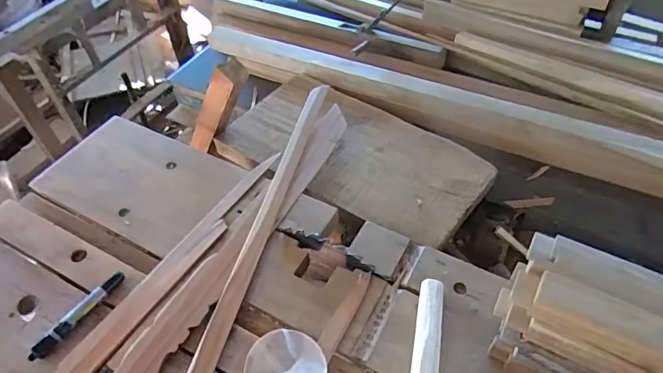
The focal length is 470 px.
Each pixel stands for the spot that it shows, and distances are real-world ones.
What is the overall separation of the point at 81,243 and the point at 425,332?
48.4 cm

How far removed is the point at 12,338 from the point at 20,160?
4.417 ft

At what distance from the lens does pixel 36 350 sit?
0.565 metres

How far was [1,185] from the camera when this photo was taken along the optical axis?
1.626m

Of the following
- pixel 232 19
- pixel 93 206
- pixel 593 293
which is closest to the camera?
pixel 593 293

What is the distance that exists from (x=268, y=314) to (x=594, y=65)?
789 millimetres

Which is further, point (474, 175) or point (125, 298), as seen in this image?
point (474, 175)

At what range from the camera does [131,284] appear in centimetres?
63.3

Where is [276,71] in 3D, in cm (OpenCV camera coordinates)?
(-11.2, -23.6, 97.0)

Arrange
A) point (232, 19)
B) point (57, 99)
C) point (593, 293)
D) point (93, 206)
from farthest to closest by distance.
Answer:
point (57, 99) > point (232, 19) > point (93, 206) > point (593, 293)

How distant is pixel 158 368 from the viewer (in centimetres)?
55.3

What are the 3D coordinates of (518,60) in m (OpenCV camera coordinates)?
(0.373, -0.251, 0.937)

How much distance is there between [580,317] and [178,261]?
0.489 metres

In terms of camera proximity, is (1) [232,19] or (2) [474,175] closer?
(2) [474,175]

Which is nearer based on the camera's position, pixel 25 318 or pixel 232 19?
pixel 25 318

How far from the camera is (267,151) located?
83.2 centimetres

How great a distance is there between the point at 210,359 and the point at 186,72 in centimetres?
67.3

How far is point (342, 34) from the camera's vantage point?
1008 mm

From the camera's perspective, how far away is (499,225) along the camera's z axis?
0.790 metres

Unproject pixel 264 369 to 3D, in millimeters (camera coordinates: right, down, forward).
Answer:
(-77, 211, 545)

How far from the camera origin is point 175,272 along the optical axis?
0.636 m

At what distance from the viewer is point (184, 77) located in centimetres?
103.1

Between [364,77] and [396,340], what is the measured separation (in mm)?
508
